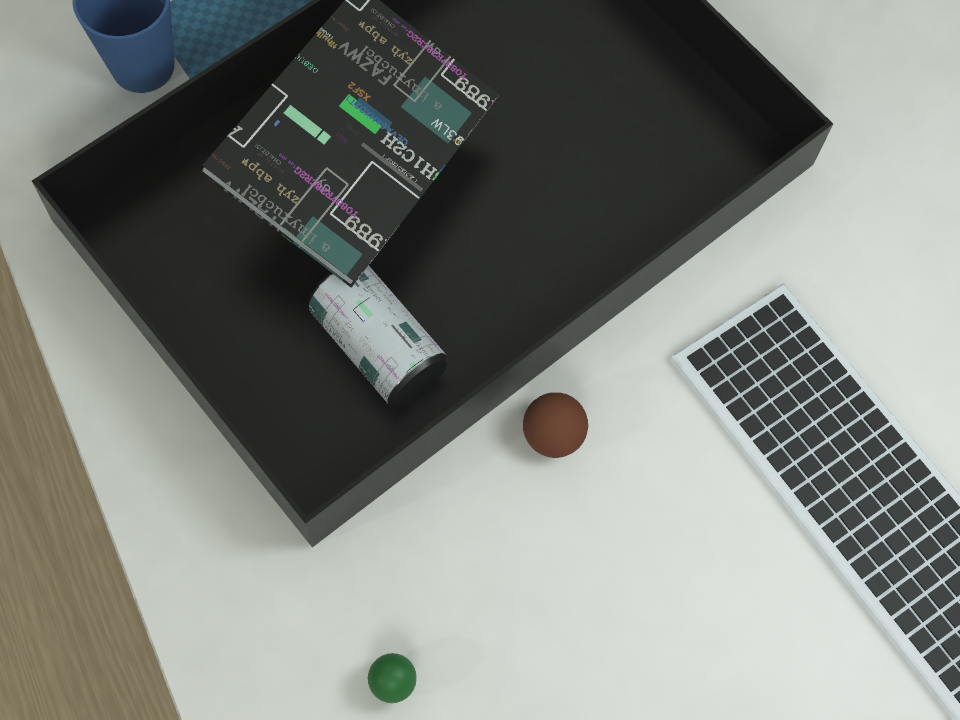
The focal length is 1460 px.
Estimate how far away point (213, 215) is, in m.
1.36
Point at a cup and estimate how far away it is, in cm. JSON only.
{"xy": [133, 53], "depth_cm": 133.1}
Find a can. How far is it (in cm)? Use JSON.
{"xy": [378, 336], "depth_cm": 124.7}
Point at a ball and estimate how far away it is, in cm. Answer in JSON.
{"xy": [555, 425], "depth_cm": 123.6}
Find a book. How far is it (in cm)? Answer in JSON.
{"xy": [350, 136], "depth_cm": 128.4}
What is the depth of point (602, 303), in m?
1.27
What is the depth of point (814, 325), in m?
1.32
